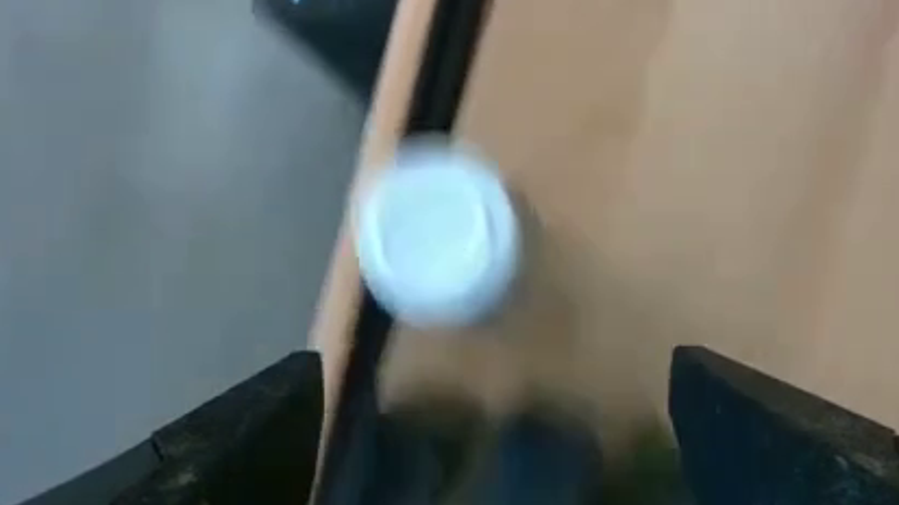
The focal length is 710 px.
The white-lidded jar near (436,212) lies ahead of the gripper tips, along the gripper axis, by 8 centimeters.
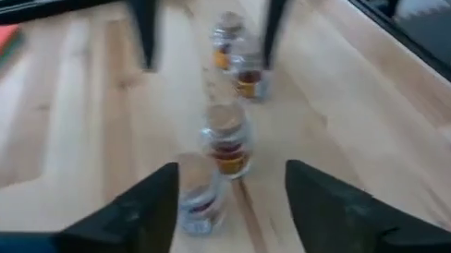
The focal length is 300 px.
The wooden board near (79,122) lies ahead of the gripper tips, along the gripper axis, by 20 centimeters.
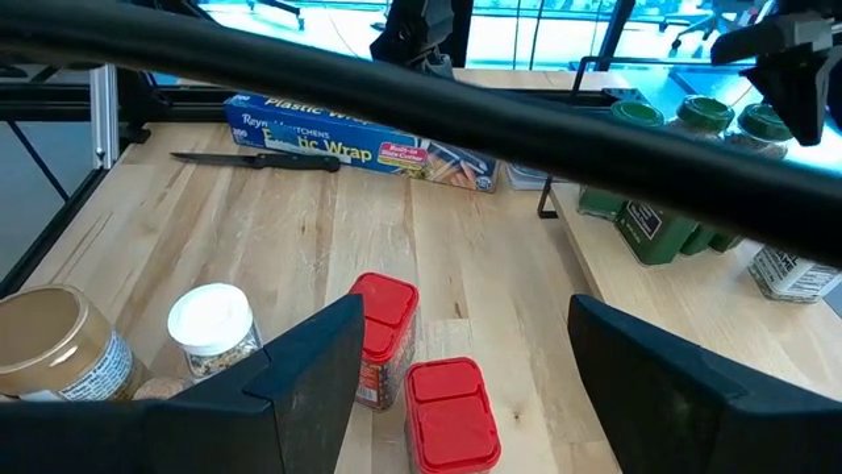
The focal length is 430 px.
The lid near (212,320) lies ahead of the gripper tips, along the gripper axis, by 12 centimeters.
